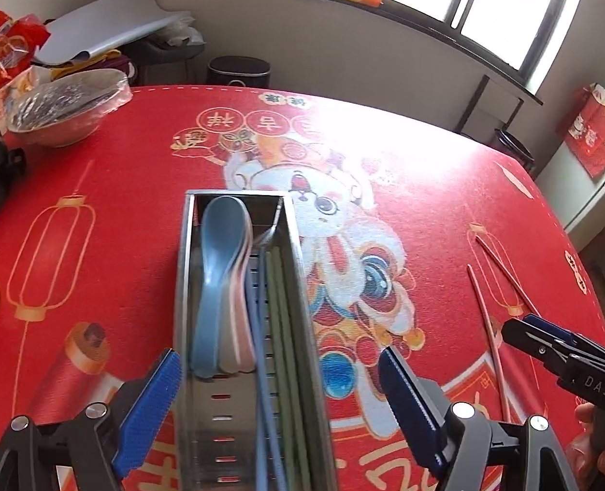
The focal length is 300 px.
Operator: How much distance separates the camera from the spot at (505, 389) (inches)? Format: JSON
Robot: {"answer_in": 9.5}
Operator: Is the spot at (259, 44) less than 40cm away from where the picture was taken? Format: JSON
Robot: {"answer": false}
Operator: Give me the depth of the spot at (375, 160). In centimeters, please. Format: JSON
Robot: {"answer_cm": 43.7}
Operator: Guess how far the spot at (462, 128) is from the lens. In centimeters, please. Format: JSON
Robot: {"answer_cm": 140.4}
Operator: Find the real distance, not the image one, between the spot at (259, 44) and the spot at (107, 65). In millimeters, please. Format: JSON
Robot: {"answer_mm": 674}
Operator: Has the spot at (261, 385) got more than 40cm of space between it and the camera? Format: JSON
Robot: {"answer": false}
